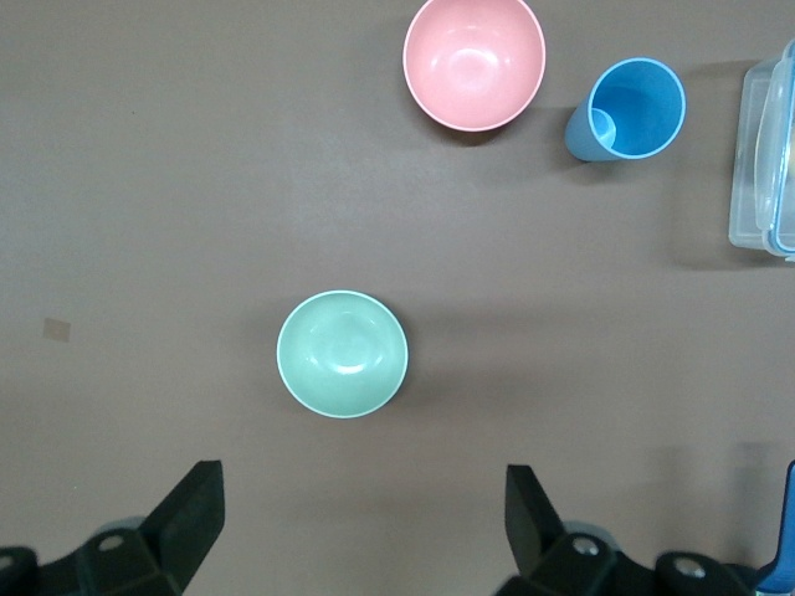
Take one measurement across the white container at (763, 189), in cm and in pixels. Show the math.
True span: about 19.2 cm
Edge pixels: (762, 62), (762, 248)
Span in the image = 248 - 62 = 186 px
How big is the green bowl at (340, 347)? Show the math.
True span: about 13.6 cm
Edge pixels: (277, 354), (408, 354)
Span in the image = 408 - 277 = 131 px
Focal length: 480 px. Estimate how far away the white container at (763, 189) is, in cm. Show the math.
Depth = focal length * true span / span in the image = 480 * 19.2 / 186 = 49.5 cm
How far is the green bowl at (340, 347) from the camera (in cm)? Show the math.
Depth = focal length * true span / span in the image = 480 * 13.6 / 131 = 49.8 cm
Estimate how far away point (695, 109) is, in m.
0.507
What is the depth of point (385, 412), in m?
0.558
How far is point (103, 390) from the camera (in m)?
0.556
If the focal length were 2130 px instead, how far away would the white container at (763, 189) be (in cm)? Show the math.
Depth = focal length * true span / span in the image = 2130 * 19.2 / 186 = 219.9 cm
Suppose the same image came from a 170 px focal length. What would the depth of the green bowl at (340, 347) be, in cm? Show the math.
Depth = focal length * true span / span in the image = 170 * 13.6 / 131 = 17.6 cm
